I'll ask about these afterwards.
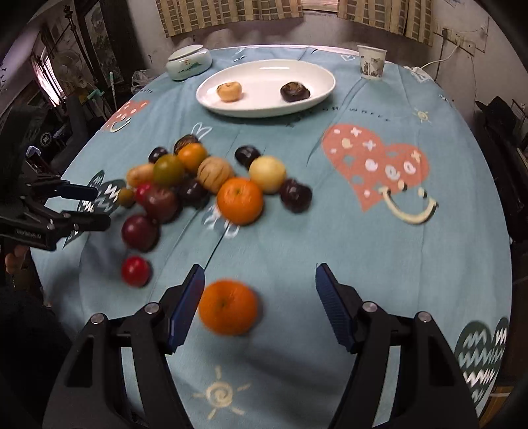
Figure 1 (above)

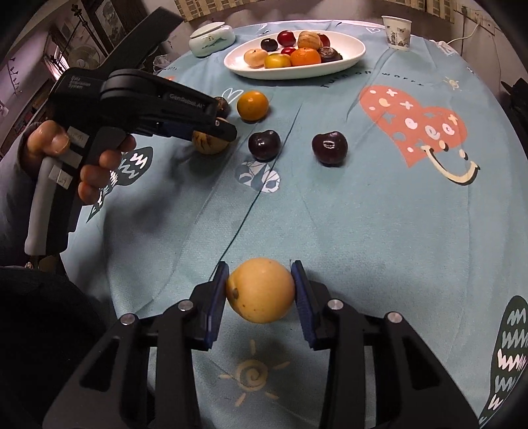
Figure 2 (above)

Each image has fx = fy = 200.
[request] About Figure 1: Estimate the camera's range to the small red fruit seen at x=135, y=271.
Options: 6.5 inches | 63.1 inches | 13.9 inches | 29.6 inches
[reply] 6.5 inches
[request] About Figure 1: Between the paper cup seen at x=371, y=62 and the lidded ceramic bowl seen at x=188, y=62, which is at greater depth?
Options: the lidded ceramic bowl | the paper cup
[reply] the lidded ceramic bowl
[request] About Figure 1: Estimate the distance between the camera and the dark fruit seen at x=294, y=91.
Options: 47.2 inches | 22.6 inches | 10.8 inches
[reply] 10.8 inches
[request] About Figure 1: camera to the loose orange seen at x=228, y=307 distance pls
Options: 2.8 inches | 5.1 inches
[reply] 5.1 inches
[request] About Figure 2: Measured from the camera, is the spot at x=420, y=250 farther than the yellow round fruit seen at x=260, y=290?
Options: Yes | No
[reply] Yes
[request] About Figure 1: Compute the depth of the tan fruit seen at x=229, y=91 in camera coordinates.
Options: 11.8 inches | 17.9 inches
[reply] 11.8 inches
